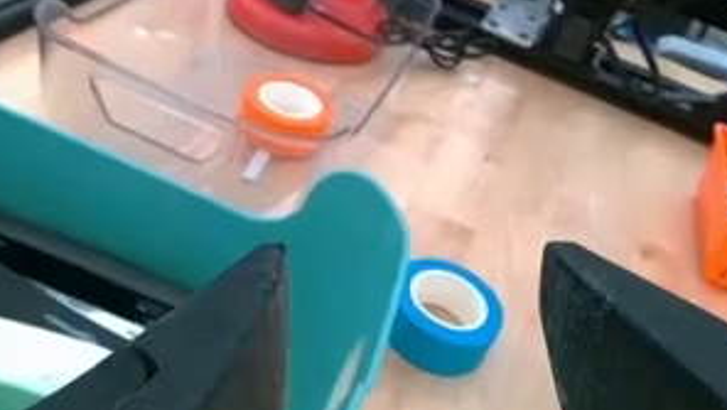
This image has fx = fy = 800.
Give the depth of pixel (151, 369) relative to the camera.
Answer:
Its depth is about 2.8 in.
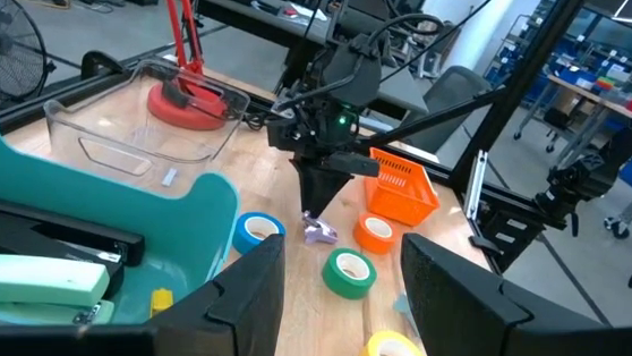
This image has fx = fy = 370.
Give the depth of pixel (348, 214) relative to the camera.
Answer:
Its depth is about 22.9 in.
